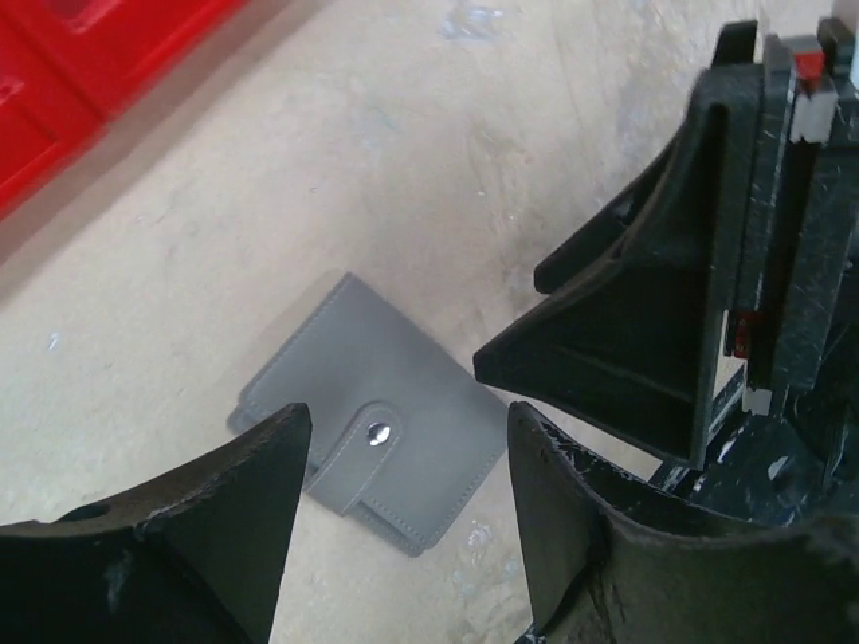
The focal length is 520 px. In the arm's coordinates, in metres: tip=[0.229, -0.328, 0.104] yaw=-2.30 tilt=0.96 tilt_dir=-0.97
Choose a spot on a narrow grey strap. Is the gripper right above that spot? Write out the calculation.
Narrow grey strap: at (368, 442)
Spot straight below the gripper: (352, 399)
Error right in the picture ≈ 0.007 m
Error up in the picture ≈ -0.018 m
Picture right, in the arm's axes = (cos(yaw), sin(yaw)) = (cos(-2.30), sin(-2.30)) = (-0.666, -0.746)
Picture up, in the arm's axes = (-sin(yaw), cos(yaw)) = (0.746, -0.666)
Move = error right × picture right + error up × picture up = 0.007 × (-0.666, -0.746) + (-0.018) × (0.746, -0.666) = (-0.018, 0.007) m
Goal = tip + move = (0.229, -0.328) + (-0.018, 0.007) = (0.211, -0.321) m
Length of the move = √((-0.018)² + 0.007²) = 0.019 m
Lined up (within 0.02 m)? 0.019 < 0.02, so yes
